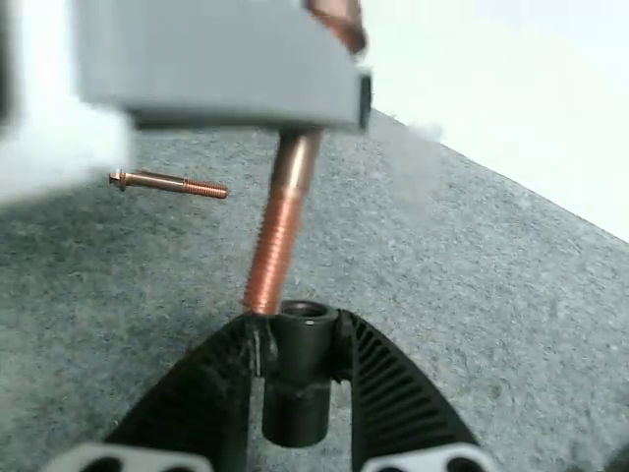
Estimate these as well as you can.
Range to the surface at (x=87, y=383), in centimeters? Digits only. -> 19.6
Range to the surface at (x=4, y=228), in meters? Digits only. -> 0.244
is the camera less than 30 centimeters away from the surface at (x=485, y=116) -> Nope.
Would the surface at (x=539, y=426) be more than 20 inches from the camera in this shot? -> Nope.
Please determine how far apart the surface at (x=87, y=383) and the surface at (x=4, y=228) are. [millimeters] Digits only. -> 111
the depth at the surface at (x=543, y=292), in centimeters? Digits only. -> 32.5
